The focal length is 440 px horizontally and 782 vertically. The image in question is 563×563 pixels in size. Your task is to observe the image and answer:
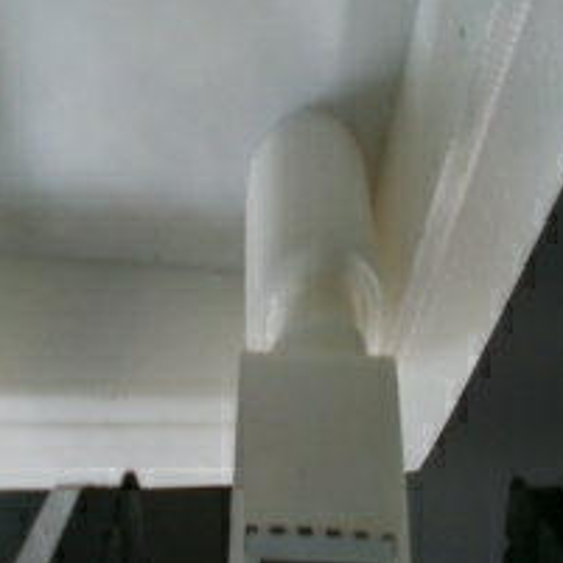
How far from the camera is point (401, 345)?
0.11m

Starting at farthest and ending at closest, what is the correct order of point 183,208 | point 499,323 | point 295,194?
point 499,323 → point 183,208 → point 295,194

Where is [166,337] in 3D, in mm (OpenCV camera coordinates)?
(-31, 9, 121)

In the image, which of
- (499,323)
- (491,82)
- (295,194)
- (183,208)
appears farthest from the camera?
(499,323)

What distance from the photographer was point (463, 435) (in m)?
0.20

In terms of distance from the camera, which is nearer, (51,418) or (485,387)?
(51,418)

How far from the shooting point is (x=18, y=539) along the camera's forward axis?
0.690ft

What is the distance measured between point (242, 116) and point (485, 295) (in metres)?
0.06

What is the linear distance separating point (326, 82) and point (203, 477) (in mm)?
75

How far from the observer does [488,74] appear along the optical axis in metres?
0.08

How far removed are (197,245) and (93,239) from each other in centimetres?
2.8

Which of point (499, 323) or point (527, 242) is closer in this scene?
point (527, 242)

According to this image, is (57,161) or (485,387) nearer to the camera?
(57,161)

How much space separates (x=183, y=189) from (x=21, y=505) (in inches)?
5.39

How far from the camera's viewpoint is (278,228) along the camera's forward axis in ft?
0.32

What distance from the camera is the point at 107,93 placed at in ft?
0.34

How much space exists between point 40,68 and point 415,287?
3.50 inches

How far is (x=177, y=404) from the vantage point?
116mm

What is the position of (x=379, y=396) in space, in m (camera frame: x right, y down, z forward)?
(0.019, 0.012, 0.083)

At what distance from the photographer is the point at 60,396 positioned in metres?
0.11

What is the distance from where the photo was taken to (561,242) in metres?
0.14

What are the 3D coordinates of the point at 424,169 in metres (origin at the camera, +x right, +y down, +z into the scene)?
(0.031, -0.014, 0.095)

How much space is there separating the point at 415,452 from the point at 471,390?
5.4cm
